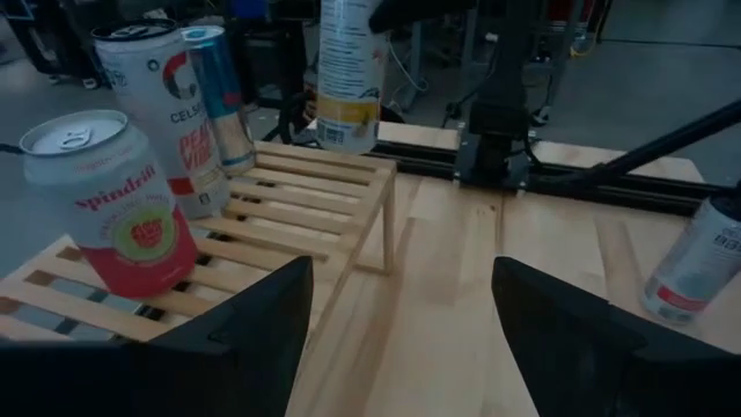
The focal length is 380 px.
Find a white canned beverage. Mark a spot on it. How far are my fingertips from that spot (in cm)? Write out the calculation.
Where the fingertips would meet: at (407, 277), depth ≈ 11.0 cm
White canned beverage: at (353, 50), depth ≈ 28.6 cm
Ahead = object depth - fingertip depth = 28.6 - 11.0 = 17.6 cm
Right of the fingertips ≈ -2.5 cm
Down from the fingertips ≈ -14.3 cm
Straight-line distance = √(ahead² + right² + down²) = √(17.6² + (-2.5)² + (-14.3)²) = 22.8 cm
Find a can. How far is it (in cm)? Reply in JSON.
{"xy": [94, 168], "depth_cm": 20.4}
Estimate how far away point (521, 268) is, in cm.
9.6
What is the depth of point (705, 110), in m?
2.76
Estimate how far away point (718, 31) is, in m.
3.94
